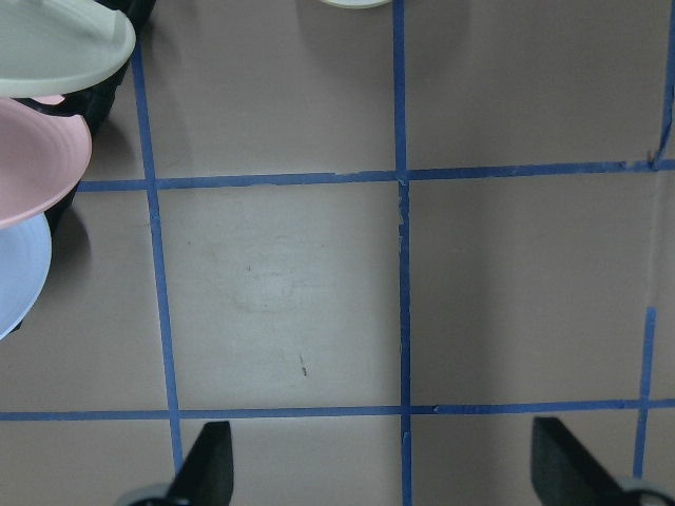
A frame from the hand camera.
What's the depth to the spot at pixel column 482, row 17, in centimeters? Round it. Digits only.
43

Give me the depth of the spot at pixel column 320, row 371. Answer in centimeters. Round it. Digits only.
50

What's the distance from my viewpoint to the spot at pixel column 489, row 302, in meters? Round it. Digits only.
0.48

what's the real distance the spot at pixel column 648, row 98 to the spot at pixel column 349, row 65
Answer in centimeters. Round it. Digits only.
27

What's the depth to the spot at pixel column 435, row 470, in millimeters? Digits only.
518

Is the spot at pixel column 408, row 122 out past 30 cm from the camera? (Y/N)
Y

